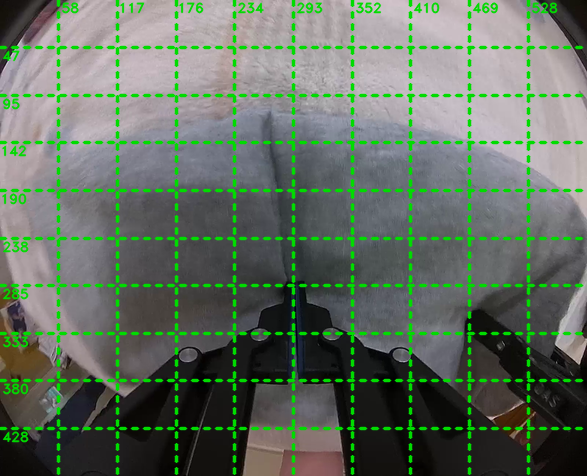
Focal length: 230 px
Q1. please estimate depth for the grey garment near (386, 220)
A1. About 3.9 inches.

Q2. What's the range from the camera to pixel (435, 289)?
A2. Depth: 4.1 inches.

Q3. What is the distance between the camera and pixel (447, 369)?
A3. Close to 4.3 inches.

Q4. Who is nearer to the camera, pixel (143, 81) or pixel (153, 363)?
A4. Pixel (143, 81) sits closer.

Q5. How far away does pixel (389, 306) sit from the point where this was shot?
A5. About 4.1 inches from the camera.

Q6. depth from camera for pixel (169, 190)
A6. 3.7 inches, roughly.

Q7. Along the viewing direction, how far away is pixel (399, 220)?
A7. It's roughly 3.9 inches from the lens.

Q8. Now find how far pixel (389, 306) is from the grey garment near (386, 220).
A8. Estimated: 1.8 inches.

